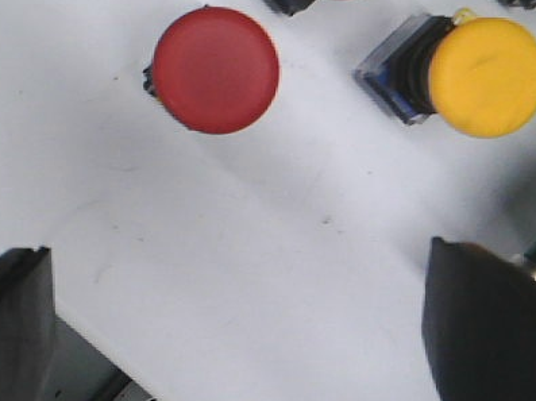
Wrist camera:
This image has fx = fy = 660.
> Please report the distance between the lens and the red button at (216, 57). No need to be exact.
0.19 m.
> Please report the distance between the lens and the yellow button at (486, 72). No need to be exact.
0.21 m.
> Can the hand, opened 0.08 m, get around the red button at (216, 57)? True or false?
True.
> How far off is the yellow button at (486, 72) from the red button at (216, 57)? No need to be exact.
0.08 m.
